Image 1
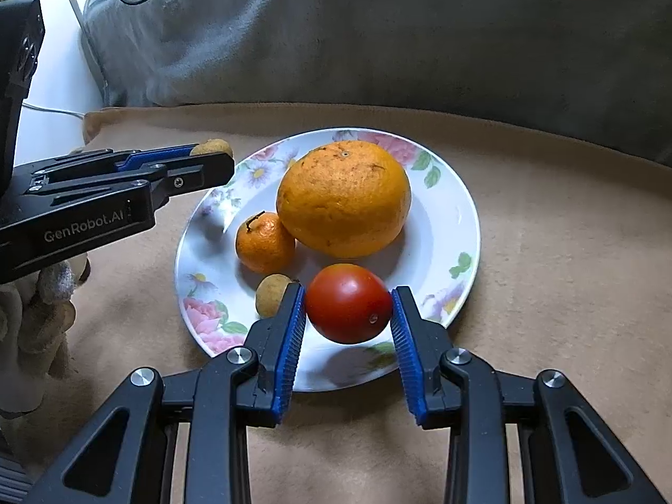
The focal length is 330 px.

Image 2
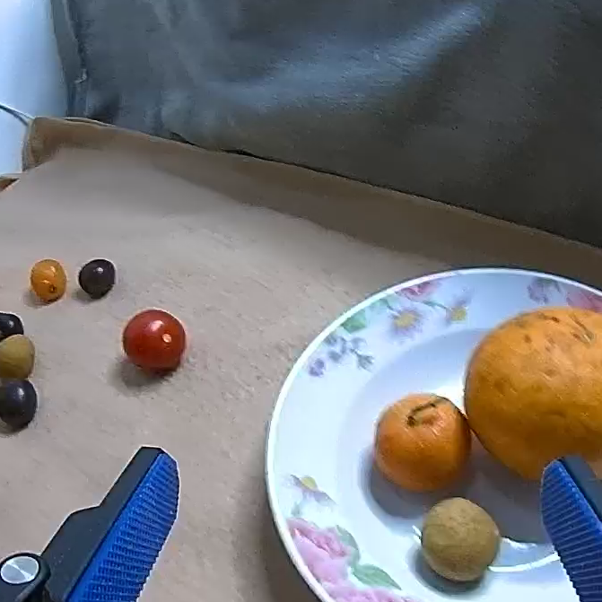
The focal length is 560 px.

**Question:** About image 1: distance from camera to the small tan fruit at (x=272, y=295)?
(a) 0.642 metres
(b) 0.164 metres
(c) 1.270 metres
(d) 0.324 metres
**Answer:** b

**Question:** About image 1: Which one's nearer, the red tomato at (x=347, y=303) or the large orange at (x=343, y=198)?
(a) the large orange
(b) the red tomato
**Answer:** b

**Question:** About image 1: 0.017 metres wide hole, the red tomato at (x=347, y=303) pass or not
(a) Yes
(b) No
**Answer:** b

